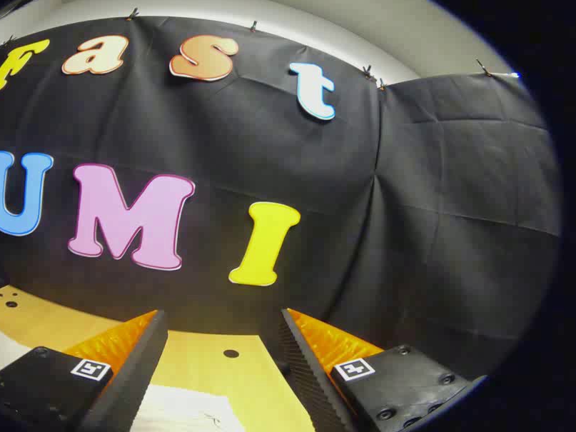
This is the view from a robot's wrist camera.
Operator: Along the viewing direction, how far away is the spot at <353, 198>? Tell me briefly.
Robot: The spot at <353, 198> sits 84.8 centimetres from the camera.
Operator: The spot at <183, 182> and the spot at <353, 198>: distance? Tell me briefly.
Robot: Measured in 3D, the distance from the spot at <183, 182> to the spot at <353, 198> is 60.3 centimetres.
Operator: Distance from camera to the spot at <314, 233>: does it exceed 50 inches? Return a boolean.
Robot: false
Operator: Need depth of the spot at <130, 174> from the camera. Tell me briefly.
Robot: Looking through the camera, the spot at <130, 174> is about 49.8 centimetres away.
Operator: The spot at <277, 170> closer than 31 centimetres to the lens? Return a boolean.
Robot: false
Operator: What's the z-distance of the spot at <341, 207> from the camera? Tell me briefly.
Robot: The camera is separated from the spot at <341, 207> by 82.4 centimetres.
